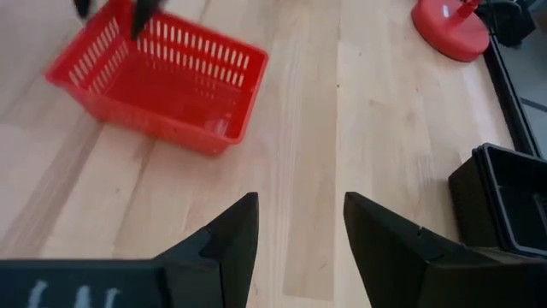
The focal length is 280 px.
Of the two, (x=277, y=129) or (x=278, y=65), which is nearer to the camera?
(x=277, y=129)

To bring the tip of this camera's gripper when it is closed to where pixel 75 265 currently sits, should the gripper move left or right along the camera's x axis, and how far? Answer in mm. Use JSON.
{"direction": "left", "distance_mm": 35}

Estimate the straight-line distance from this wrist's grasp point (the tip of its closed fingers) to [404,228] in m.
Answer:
0.04

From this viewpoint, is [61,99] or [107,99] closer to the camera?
[107,99]

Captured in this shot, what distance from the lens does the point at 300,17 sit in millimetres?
410

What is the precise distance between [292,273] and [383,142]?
0.647 feet

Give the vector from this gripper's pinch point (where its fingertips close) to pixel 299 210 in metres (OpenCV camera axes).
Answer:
(0.014, 0.034, 0.162)

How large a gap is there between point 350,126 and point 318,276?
7.10 inches

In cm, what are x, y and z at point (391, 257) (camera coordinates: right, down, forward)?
(3.0, 2.6, 7.1)

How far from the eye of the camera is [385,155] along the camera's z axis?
335mm

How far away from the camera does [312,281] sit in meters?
0.24

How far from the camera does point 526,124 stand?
42.2 cm

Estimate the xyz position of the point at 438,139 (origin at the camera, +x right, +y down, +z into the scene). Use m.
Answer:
(0.224, -0.023, 0.375)

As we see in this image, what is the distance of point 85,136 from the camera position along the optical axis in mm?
245

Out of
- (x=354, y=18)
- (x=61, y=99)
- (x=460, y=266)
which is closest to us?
(x=460, y=266)

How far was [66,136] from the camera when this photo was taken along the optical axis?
24.0 centimetres

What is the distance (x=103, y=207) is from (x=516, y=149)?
1.779ft

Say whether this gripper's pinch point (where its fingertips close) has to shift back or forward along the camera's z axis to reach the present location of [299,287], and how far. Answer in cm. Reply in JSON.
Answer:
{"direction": "forward", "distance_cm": 13.0}

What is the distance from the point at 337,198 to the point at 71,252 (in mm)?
235

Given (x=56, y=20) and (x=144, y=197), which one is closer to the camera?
(x=144, y=197)

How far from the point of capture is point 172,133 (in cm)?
23.4

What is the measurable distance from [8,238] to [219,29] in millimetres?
296

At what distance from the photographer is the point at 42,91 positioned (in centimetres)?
25.2

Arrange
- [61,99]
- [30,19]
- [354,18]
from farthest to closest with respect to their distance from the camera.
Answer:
[354,18]
[30,19]
[61,99]

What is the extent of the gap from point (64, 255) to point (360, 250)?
22.0 centimetres

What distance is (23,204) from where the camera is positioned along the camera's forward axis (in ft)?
0.69

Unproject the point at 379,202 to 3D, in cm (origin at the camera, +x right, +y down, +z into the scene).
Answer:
(11.4, 5.0, 30.2)
